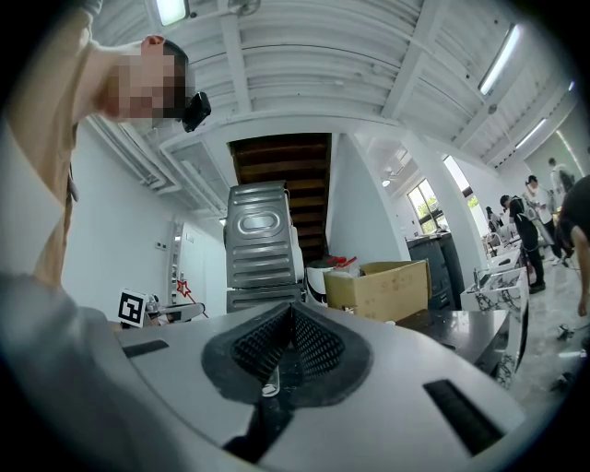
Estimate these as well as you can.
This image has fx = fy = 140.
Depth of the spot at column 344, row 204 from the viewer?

1.79 m

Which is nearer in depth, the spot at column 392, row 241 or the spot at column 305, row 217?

the spot at column 392, row 241

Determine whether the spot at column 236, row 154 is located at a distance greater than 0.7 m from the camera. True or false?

true

